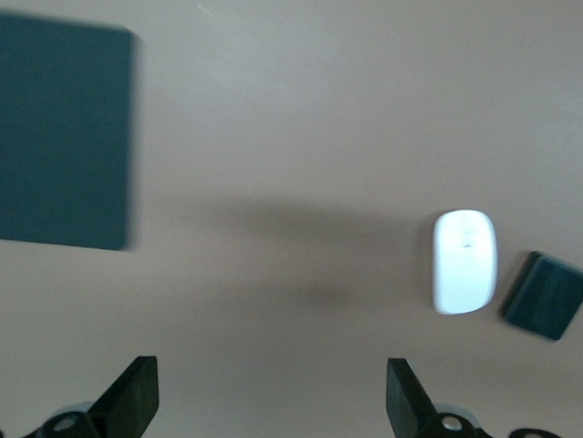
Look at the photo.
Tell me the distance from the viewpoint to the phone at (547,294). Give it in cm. About 41.5 cm
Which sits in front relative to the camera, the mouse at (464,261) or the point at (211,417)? The mouse at (464,261)
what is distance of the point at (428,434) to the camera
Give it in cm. About 9.9 cm
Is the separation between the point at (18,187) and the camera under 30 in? Yes
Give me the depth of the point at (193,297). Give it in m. About 0.408 m
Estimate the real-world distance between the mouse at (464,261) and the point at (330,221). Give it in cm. About 14.0 cm
